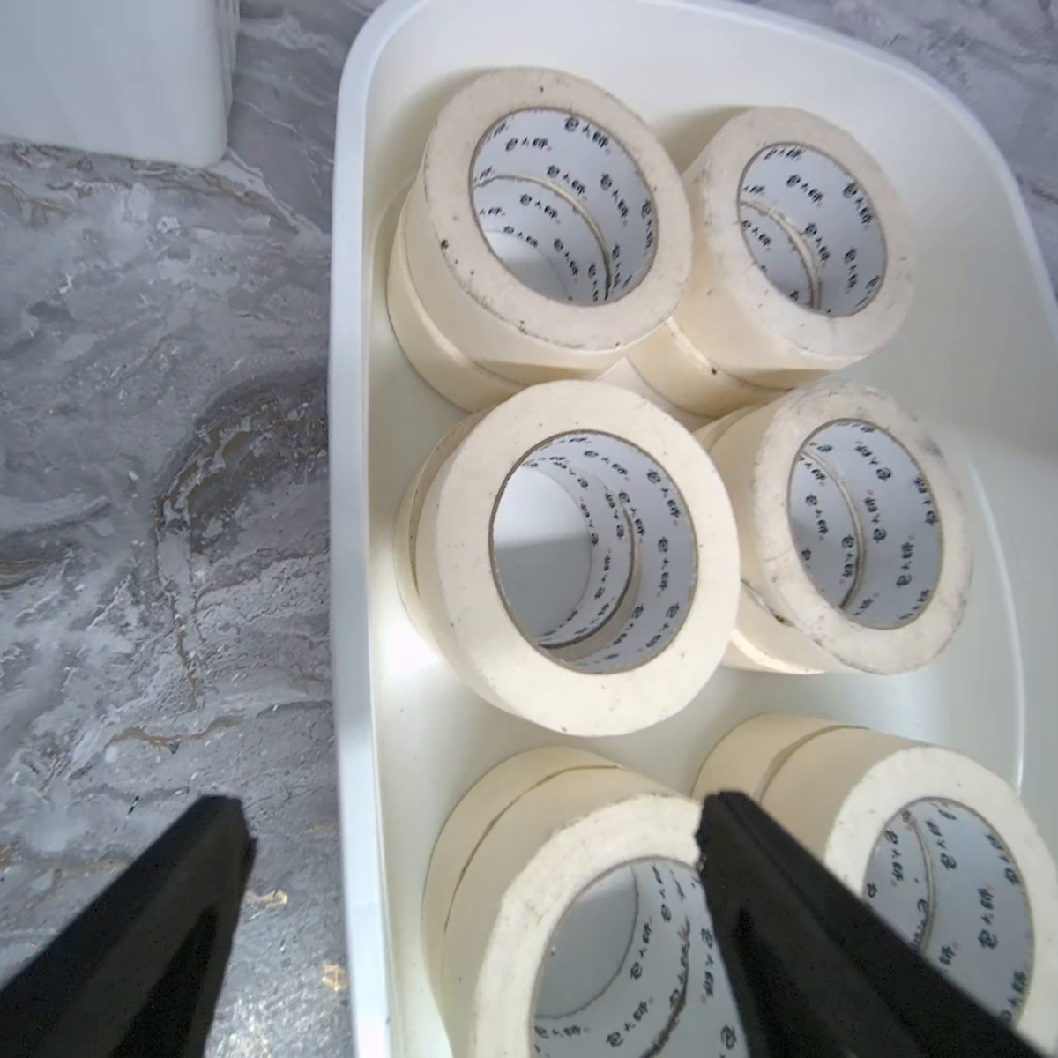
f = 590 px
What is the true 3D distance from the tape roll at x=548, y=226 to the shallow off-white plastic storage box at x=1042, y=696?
I'd say 12.3 inches.
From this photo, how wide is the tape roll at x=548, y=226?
It's about 4.4 inches across.
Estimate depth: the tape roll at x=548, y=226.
11.2 inches from the camera.
